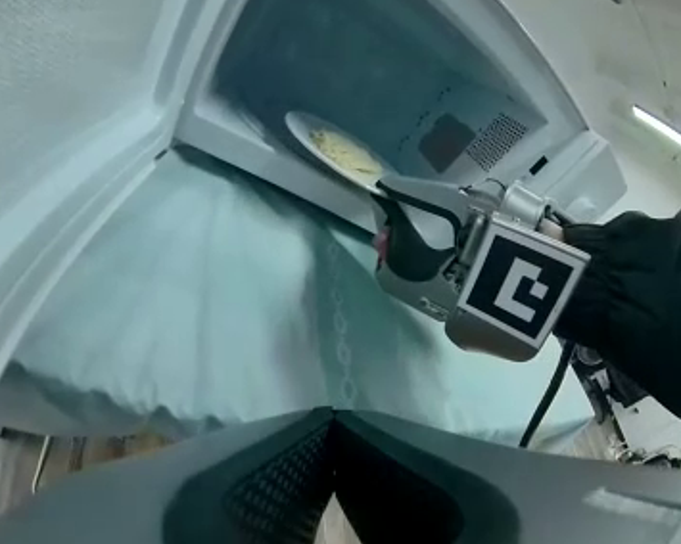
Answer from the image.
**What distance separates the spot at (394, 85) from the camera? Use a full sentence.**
From the lens, the spot at (394, 85) is about 396 millimetres away.

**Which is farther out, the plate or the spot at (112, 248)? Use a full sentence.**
Ranking the plate and the spot at (112, 248) by depth, the farther comes out as the plate.

